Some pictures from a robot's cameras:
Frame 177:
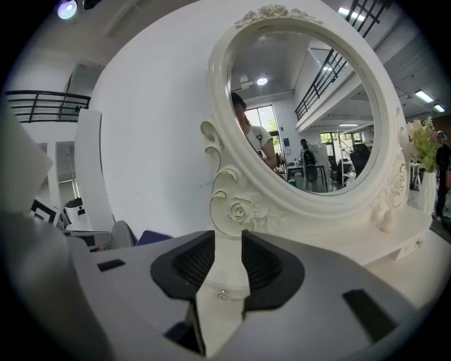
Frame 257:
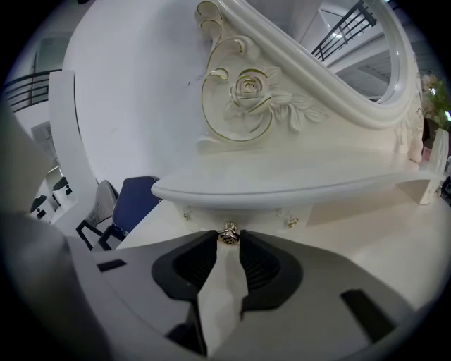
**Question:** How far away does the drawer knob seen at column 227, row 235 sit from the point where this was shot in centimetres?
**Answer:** I'd say 10.7 cm.

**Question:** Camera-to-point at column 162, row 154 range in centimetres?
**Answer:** The point at column 162, row 154 sits about 27.5 cm away.

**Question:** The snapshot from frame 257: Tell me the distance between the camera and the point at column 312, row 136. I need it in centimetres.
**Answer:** Depth: 14.5 cm.

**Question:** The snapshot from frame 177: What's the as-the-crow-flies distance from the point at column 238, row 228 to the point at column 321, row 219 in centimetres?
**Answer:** That's roughly 20.4 cm.

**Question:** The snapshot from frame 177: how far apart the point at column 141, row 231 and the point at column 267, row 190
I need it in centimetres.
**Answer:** The distance is about 74.4 cm.

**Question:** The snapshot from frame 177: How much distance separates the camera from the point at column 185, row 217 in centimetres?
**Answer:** About 36.5 cm from the camera.

